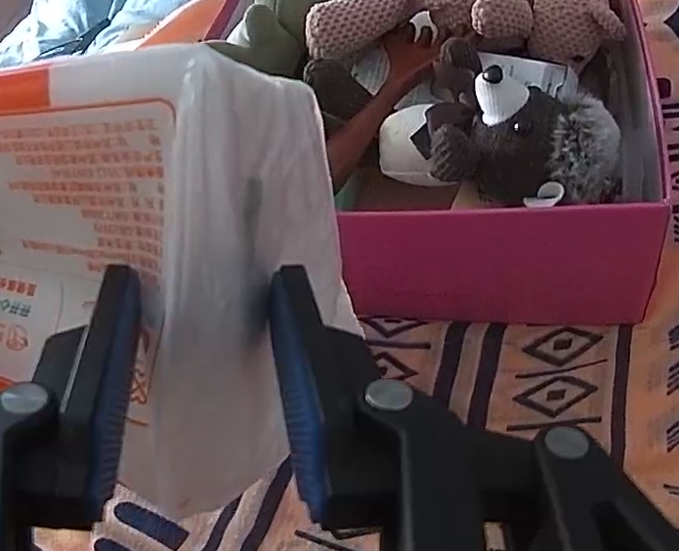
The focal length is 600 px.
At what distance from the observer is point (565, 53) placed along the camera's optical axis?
314 mm

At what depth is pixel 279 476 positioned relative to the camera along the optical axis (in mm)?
329

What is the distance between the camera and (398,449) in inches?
3.08

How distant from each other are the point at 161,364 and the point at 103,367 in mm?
26

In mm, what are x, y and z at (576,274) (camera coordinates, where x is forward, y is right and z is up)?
(273, 114, -5)

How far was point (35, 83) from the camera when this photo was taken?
11.5cm

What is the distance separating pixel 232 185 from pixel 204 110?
0.046 ft

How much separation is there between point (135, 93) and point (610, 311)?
0.271 meters

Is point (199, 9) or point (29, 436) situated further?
point (199, 9)

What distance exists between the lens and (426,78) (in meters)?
0.316

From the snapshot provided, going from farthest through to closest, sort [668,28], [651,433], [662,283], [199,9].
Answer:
[199,9] > [668,28] > [662,283] > [651,433]

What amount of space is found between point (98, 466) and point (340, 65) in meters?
0.275

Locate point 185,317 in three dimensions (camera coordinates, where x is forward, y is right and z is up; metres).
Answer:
(0.109, -0.028, -0.008)

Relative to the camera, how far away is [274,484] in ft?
1.075

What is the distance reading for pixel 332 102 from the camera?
0.995 ft

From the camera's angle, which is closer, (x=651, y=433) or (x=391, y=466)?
(x=391, y=466)

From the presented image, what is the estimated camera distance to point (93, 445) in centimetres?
7.4
